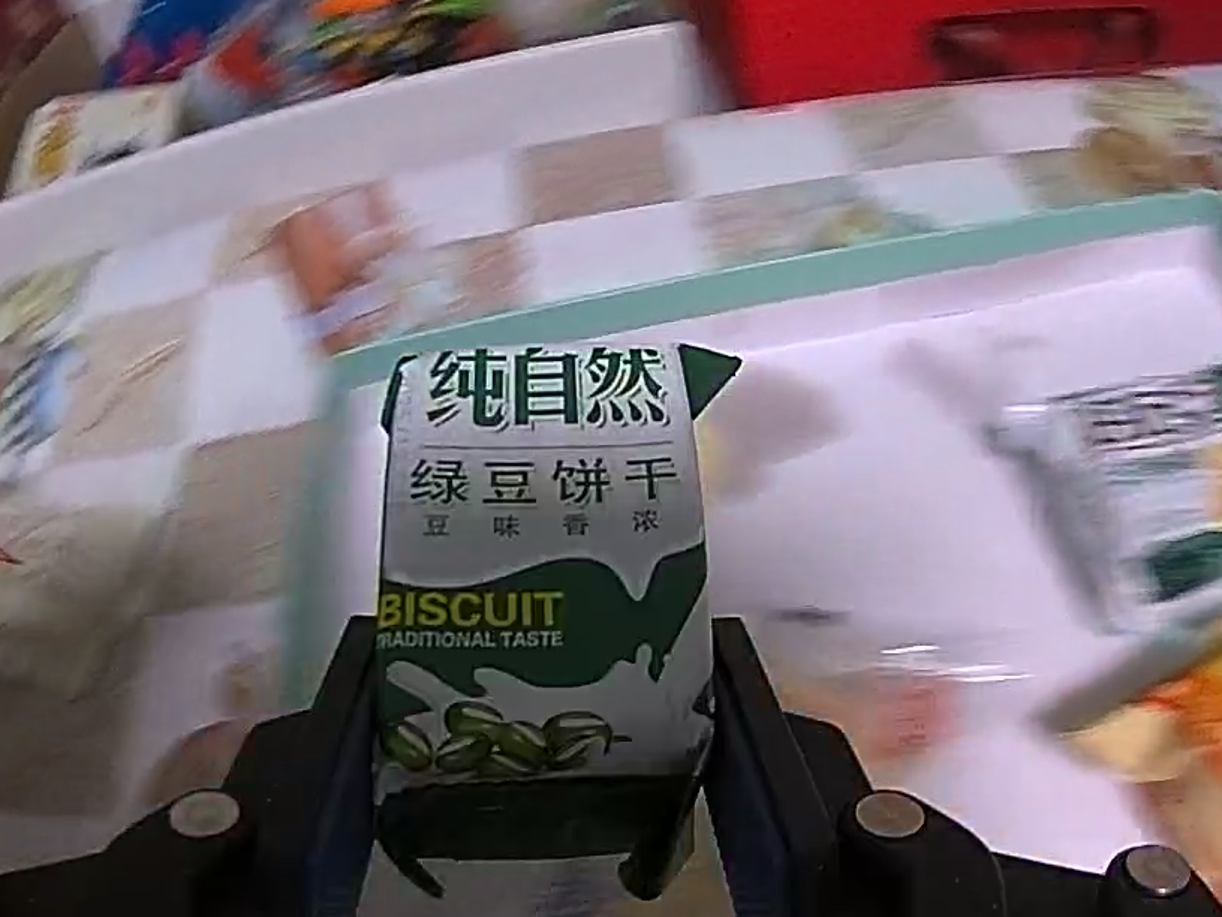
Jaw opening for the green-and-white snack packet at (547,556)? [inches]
1.6 in
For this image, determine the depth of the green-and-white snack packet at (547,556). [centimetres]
11.0 cm
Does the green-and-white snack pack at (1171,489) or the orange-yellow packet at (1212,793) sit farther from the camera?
the green-and-white snack pack
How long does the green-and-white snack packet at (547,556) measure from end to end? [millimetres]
68 mm
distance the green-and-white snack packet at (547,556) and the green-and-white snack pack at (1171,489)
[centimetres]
16.0 cm
